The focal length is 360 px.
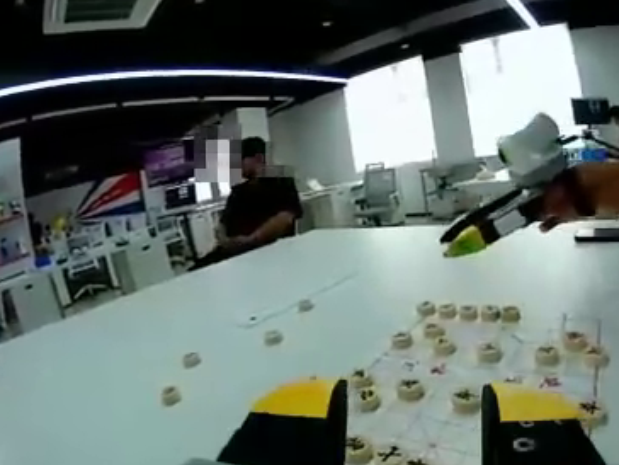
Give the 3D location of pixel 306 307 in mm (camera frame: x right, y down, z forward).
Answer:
(-7, 131, 627)

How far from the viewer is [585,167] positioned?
33.2cm

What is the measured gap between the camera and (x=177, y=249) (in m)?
4.573

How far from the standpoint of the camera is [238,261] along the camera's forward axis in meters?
1.175

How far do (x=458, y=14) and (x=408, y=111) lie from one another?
185.1 centimetres

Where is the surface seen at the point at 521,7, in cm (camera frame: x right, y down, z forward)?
(209.7, -244.5, 279.2)

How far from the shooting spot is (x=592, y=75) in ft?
10.190

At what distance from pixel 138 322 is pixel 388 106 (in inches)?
212.20

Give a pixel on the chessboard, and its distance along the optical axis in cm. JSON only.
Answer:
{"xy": [432, 436], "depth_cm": 25.4}

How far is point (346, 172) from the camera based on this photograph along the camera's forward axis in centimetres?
616.7

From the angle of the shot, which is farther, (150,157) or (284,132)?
(284,132)

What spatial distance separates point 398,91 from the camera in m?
5.195

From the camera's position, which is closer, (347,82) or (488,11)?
(488,11)

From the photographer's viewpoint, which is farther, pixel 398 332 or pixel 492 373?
pixel 398 332

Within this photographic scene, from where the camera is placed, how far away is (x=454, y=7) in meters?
3.450

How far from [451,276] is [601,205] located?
0.325 metres

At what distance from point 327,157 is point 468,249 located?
6199 millimetres

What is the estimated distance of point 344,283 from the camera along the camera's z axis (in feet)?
2.401
